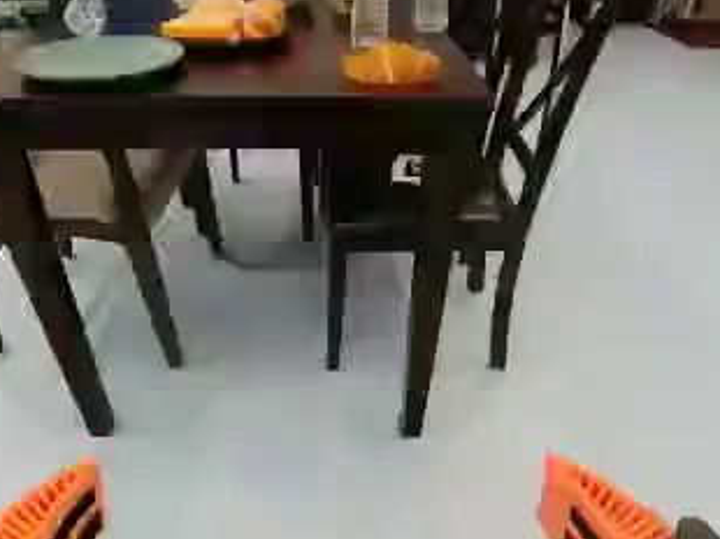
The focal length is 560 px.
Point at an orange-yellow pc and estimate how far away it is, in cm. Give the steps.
Location: (391, 59)
Edges: (342, 63), (440, 63)
Size in pixels = 440 - 342 = 98 px
Real size: about 13.7 cm
Distance from the camera = focal length * real size / size in pixels = 560 * 13.7 / 98 = 78.3 cm
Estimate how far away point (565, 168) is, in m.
2.280
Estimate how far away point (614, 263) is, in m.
1.735
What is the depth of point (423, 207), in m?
0.872
